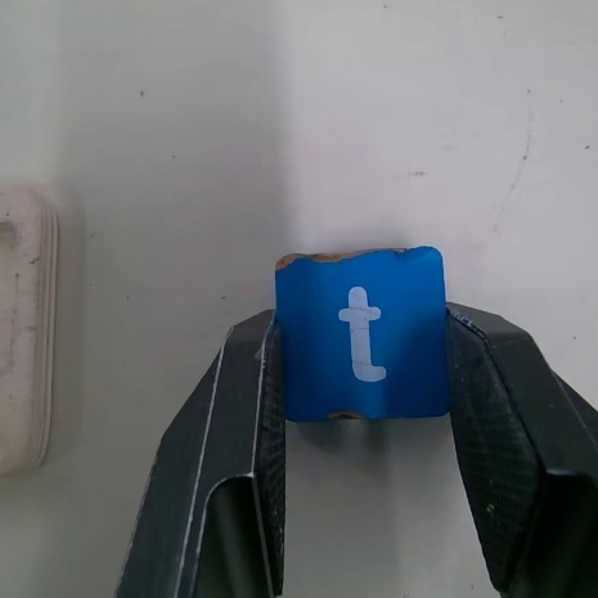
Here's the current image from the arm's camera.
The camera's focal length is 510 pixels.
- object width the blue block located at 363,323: 0.030 metres
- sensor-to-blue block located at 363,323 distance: 0.094 metres
